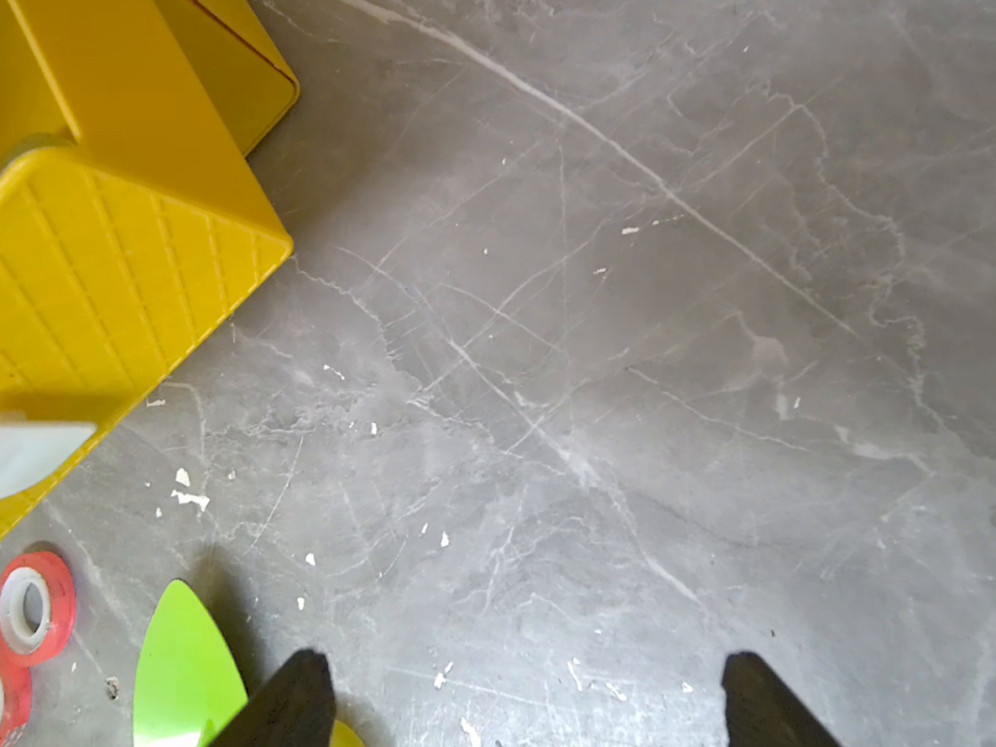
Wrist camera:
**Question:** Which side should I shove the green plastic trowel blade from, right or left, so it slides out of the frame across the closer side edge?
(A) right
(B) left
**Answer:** (A) right

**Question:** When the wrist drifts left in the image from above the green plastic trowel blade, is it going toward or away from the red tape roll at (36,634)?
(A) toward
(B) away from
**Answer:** (A) toward

